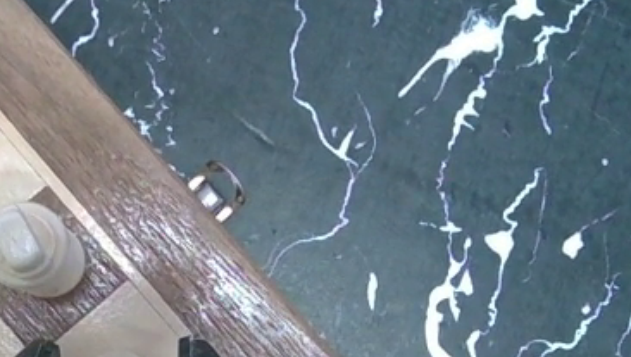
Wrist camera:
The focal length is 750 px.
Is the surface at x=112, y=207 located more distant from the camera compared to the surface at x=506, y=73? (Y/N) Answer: N.
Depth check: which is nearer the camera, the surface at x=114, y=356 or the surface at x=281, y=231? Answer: The surface at x=114, y=356.
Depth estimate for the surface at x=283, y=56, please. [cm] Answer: About 22.2 cm.
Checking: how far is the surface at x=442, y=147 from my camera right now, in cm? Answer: About 22.7 cm.
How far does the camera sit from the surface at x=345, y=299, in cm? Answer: About 21.3 cm.
